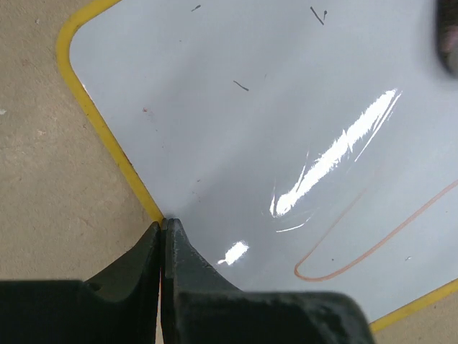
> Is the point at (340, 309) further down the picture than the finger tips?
Yes
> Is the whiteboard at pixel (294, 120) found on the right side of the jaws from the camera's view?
Yes
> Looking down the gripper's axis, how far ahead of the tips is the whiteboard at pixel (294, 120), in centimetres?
3.5 centimetres
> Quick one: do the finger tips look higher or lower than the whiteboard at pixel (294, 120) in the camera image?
Lower
